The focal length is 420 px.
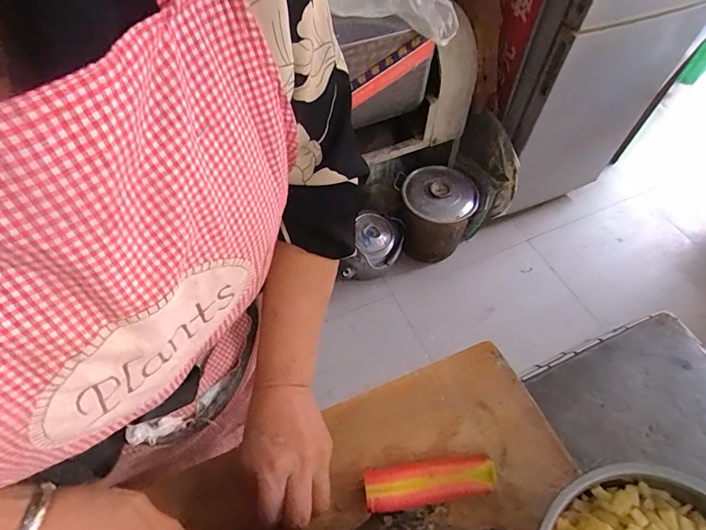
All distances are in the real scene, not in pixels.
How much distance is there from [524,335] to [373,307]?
0.555 m

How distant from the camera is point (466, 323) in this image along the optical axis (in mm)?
1524

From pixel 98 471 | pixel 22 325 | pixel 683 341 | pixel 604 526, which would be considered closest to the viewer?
pixel 22 325

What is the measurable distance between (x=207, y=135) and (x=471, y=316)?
1.479 metres

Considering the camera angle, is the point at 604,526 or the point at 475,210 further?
the point at 475,210

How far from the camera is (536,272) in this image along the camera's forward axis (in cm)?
162.1

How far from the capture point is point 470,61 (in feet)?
4.125

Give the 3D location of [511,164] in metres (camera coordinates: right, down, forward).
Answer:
(0.523, -0.331, 1.378)

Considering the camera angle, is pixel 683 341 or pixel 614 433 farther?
pixel 683 341

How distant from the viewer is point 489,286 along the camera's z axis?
1.638 meters

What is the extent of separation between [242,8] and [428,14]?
3.184 feet

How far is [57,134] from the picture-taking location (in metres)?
0.136

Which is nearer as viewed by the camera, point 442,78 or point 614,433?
point 614,433

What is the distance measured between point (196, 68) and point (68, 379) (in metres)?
0.149

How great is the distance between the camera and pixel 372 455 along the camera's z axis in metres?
0.427

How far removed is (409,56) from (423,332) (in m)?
0.861

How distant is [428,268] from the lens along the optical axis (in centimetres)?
165.4

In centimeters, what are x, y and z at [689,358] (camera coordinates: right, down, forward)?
(42.8, 11.9, 53.3)

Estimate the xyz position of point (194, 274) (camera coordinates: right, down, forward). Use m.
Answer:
(-0.081, 0.005, 0.212)

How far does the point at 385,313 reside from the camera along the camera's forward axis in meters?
1.489

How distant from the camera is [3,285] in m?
0.153

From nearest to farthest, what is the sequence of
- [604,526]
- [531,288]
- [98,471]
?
[98,471]
[604,526]
[531,288]

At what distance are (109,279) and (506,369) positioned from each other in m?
0.434
